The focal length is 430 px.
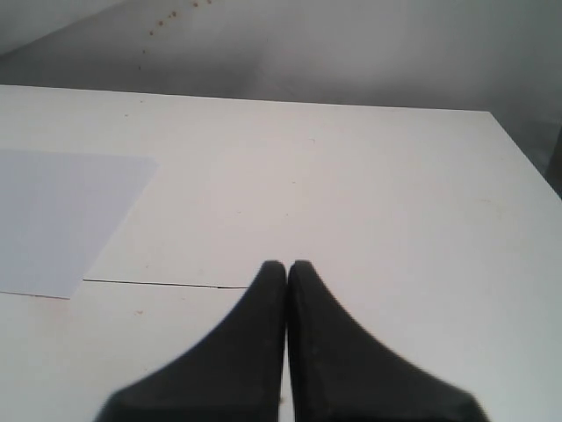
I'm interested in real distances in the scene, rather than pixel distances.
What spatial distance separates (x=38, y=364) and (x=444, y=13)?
64.5cm

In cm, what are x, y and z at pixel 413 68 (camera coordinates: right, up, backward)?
(20.9, 19.6, -68.3)

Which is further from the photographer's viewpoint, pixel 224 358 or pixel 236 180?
pixel 236 180

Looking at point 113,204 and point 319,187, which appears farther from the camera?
point 319,187

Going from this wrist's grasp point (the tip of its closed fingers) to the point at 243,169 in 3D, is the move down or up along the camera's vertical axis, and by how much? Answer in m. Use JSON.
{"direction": "up", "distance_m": 0.062}

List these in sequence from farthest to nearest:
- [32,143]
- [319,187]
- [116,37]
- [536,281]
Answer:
[116,37] → [32,143] → [319,187] → [536,281]

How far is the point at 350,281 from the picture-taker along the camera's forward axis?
1.179 feet

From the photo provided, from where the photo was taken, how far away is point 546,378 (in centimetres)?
29.2

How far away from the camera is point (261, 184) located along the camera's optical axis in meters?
0.476

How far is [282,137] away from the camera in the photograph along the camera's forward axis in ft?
1.870

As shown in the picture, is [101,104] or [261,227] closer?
[261,227]

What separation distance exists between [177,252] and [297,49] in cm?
42.5

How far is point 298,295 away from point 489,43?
0.683 m

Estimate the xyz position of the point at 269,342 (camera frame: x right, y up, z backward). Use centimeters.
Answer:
(-0.2, -2.5, -7.4)

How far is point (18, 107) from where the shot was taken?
61.6 centimetres

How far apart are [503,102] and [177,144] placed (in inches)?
20.49

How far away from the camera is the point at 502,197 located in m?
0.471

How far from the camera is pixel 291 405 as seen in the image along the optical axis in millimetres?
270

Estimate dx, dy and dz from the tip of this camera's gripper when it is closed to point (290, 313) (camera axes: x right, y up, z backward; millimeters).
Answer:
(1, 6, 21)

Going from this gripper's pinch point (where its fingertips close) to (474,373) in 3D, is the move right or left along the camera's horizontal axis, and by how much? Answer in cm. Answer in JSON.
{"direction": "right", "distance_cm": 12.9}

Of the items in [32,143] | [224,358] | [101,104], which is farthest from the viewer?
[101,104]

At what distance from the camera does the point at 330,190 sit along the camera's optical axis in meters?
0.471

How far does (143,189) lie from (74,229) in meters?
0.082

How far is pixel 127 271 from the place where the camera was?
361mm

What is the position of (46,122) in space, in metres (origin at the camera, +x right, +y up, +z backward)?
(-0.310, 0.094, -0.580)

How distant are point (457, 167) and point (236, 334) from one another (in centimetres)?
49.6

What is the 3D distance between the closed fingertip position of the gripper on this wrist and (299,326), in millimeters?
38
